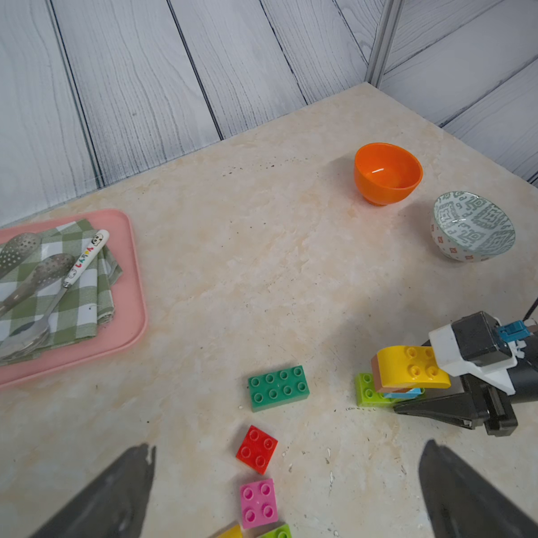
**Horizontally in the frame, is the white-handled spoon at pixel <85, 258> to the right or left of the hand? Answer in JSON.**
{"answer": "left"}

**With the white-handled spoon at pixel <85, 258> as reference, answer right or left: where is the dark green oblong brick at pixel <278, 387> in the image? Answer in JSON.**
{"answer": "right"}

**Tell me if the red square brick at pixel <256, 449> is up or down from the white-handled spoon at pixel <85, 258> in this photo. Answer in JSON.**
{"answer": "down"}

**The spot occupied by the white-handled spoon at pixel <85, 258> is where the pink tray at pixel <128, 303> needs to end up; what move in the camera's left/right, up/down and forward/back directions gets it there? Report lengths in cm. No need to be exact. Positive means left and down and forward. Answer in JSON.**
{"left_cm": 6, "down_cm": -5, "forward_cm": 0}

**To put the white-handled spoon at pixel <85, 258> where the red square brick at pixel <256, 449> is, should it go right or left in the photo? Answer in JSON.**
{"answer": "right"}

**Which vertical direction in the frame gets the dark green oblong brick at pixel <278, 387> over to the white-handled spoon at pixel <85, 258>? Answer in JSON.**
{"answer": "up"}

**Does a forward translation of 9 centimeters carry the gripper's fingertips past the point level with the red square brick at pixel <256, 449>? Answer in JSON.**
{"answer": false}

